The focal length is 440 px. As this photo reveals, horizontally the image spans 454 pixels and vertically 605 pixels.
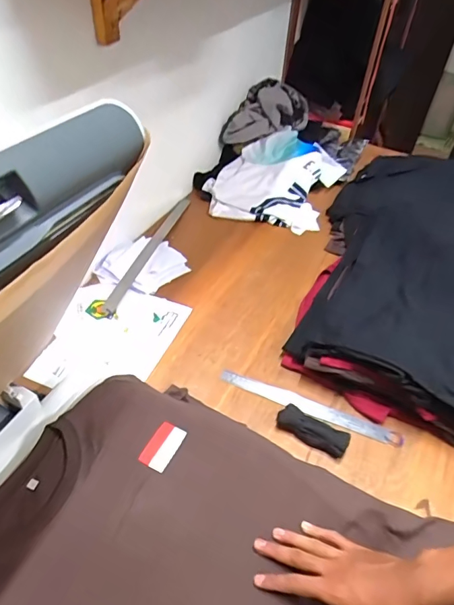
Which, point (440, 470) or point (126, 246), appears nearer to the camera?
point (440, 470)

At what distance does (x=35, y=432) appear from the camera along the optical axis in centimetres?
66.4

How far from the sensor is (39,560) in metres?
0.528

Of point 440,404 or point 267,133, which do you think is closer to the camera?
point 440,404

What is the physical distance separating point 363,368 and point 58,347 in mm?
580

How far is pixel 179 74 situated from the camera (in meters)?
1.192

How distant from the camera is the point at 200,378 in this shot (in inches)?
33.44

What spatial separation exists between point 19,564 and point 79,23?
97.6 centimetres

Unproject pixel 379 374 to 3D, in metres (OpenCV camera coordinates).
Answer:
(0.267, 0.126, 0.773)

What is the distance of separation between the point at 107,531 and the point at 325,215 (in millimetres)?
993

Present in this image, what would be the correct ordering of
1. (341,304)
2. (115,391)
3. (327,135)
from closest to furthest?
(115,391)
(341,304)
(327,135)

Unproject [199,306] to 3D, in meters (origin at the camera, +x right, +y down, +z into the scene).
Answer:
(-0.062, 0.010, 0.977)

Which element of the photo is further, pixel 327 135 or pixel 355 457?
pixel 327 135

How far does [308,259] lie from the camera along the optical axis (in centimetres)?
114.1

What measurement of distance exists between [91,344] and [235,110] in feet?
3.007

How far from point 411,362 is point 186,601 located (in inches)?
20.43

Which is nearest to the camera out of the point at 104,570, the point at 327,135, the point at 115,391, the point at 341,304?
the point at 104,570

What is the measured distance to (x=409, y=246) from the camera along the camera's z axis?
1.051 meters

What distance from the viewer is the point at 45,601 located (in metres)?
0.500

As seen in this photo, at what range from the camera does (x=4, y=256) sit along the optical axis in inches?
12.45

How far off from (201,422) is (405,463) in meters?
0.371

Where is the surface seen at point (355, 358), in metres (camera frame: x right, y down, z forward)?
(0.228, 0.098, 0.781)

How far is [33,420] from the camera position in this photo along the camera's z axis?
0.665 meters
